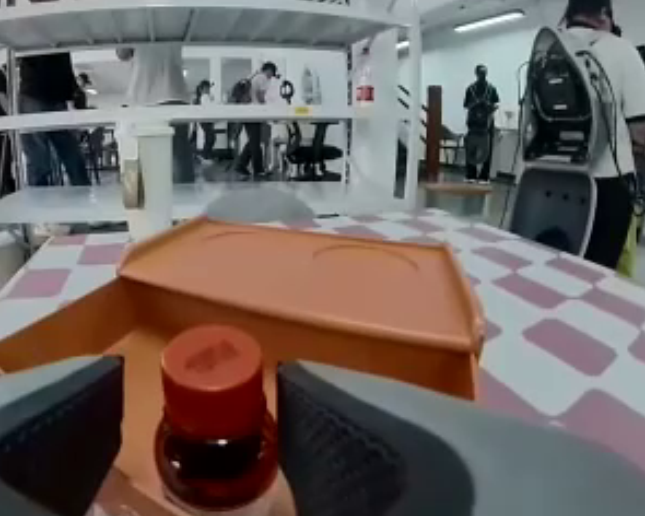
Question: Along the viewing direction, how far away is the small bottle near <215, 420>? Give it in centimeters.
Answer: Approx. 8.4 cm

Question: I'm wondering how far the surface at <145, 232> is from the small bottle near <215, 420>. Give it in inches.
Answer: Approx. 16.5 in

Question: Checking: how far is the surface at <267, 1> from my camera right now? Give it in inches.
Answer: Approx. 41.1 in

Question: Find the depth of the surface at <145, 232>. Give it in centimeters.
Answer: Approx. 42.8 cm

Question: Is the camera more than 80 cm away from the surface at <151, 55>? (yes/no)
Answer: Yes

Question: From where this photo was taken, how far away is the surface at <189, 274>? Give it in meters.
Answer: Approx. 0.225 m

